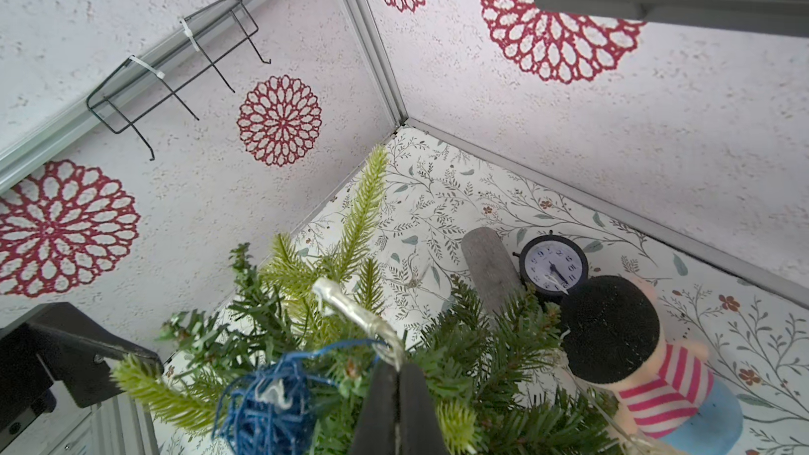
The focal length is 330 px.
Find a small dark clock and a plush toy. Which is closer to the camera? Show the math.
Small dark clock: pixel (552, 261), depth ≈ 46.9 cm
Plush toy: pixel (678, 404), depth ≈ 30.8 cm
Compare the depths: 30.8 < 46.9
Answer: plush toy
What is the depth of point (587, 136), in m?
0.493
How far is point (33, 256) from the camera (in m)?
0.489
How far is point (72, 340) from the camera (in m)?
0.190
